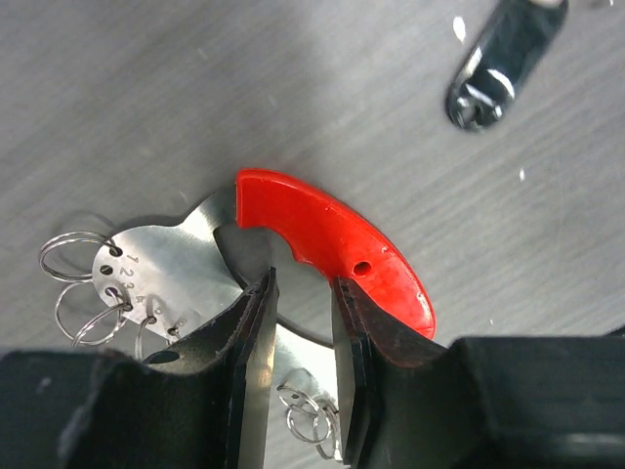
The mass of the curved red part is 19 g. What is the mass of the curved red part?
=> The mass of the curved red part is 19 g.
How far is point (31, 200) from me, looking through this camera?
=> Approximately 119 mm
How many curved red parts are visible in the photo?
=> One
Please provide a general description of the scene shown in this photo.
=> A flat metal piece with several wire rings attached lies on a grey surface, with a curved red part along one side of it. Dark gripper jaws reach in from the bottom of the view. A glossy black tag-like object lies separately towards the upper right.
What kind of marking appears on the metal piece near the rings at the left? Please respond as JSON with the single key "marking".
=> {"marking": "numerals"}
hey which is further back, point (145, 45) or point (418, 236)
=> Point (418, 236)
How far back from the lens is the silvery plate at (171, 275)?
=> Approximately 140 mm
